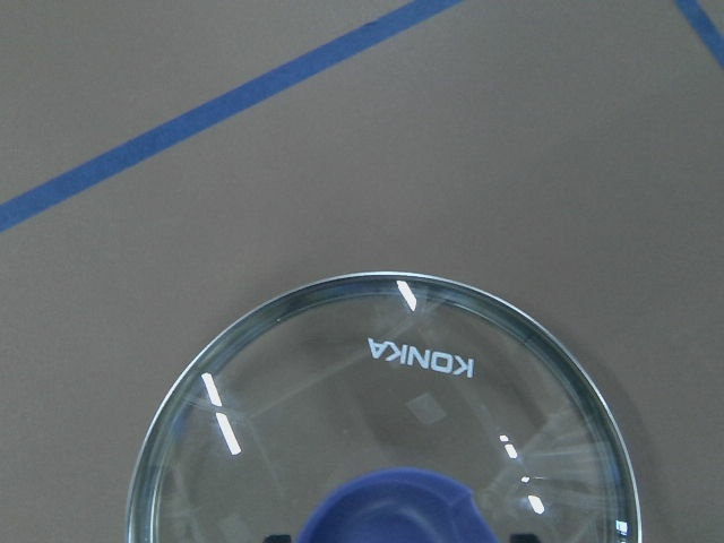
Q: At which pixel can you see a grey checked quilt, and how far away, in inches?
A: This image doesn't seem to have a grey checked quilt in it.
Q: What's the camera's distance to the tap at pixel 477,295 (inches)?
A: I'd need a view that shows the tap, and this one doesn't.
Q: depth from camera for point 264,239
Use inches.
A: Approximately 8.3 inches.
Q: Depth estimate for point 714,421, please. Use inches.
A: Approximately 8.5 inches.
